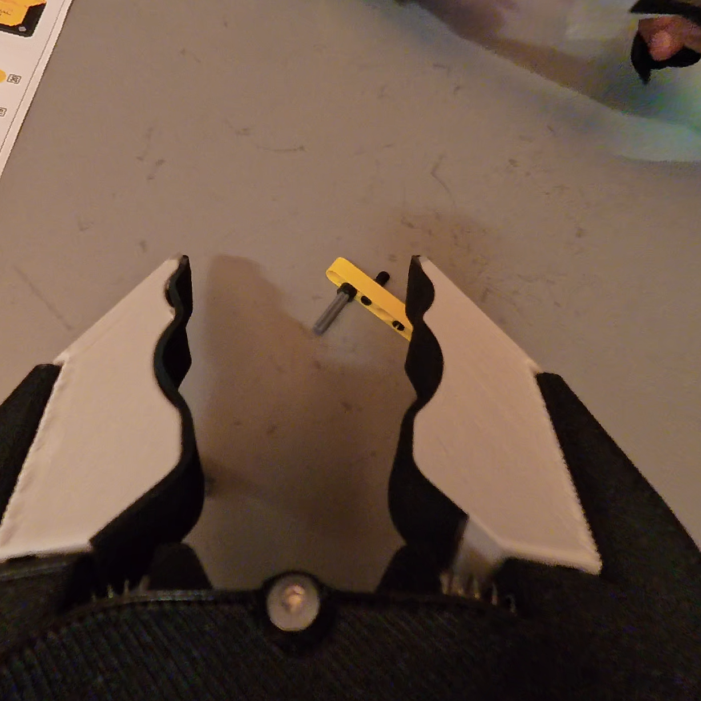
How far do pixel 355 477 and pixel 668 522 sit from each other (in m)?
0.10

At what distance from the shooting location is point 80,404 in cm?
7.9

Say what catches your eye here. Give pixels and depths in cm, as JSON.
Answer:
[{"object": "grey axle", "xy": [332, 313], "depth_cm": 17.6}, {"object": "grey table", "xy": [286, 119], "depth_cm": 20.3}]

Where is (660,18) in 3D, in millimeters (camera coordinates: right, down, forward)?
(153, -168, 236)

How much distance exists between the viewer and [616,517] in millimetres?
72

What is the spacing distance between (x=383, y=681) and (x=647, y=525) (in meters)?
0.04

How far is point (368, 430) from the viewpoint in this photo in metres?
0.17

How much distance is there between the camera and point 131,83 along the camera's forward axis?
0.18 meters

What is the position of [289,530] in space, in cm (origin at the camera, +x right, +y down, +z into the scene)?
(-2.2, 5.7, 15.2)

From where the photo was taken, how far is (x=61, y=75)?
17.1cm

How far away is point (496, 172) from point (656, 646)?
0.22m

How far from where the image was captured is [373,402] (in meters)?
0.18

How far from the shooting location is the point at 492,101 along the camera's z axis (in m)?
0.25

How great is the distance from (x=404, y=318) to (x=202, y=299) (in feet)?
0.26

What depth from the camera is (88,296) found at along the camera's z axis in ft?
0.49
